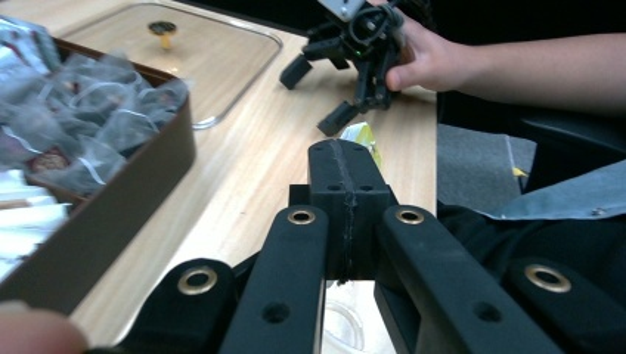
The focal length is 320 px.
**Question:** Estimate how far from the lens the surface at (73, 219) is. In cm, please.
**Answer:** Approximately 16.9 centimeters

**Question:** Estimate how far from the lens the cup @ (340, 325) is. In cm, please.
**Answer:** Approximately 21.0 centimeters

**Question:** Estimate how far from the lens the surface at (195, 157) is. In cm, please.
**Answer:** Approximately 29.0 centimeters

